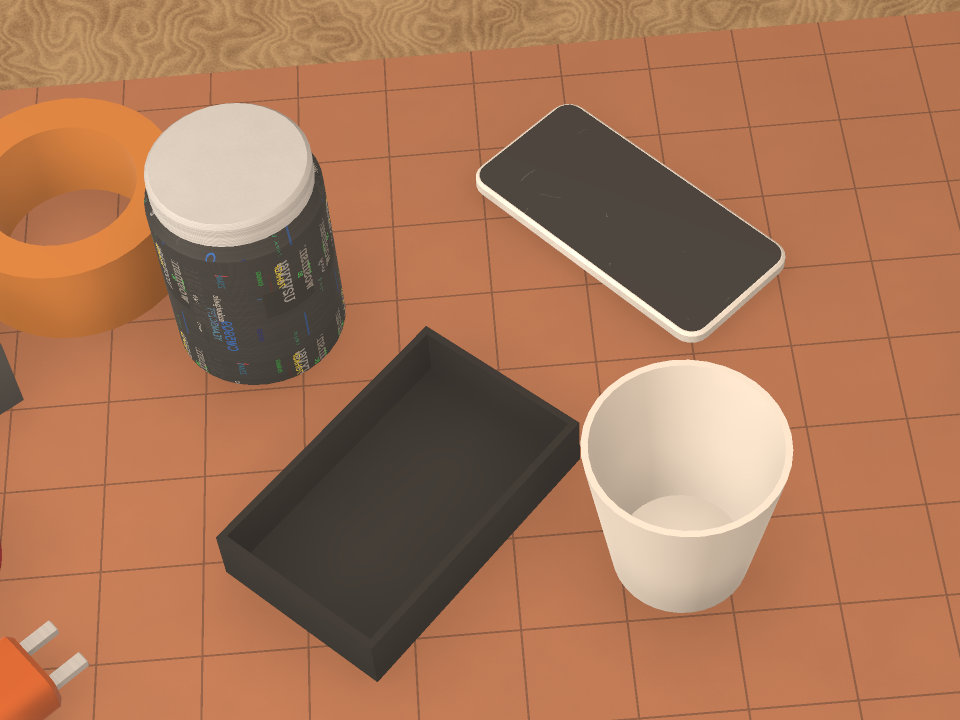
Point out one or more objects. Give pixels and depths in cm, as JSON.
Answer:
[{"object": "cup", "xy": [685, 478], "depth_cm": 93.4}, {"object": "tray", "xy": [400, 501], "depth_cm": 95.0}]

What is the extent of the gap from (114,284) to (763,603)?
34.5cm

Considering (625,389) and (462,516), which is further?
(462,516)

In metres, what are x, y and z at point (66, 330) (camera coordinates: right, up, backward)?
(-0.203, 0.014, -1.013)

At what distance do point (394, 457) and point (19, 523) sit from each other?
0.176 m

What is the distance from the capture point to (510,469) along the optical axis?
3.139 feet

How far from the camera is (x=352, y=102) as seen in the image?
1.100 meters

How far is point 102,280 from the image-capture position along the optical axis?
0.989 meters

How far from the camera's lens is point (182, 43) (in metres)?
1.587

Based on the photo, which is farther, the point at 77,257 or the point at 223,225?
the point at 77,257

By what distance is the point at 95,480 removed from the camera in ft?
3.177

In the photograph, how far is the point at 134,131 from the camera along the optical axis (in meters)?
1.031

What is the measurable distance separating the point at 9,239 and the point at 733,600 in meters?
0.385

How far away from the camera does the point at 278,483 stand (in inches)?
36.45

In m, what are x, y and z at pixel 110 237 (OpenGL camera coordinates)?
(-0.178, 0.059, -0.991)

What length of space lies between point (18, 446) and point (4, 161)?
149 millimetres

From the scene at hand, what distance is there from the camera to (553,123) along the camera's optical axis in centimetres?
107.3

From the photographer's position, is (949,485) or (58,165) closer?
(949,485)
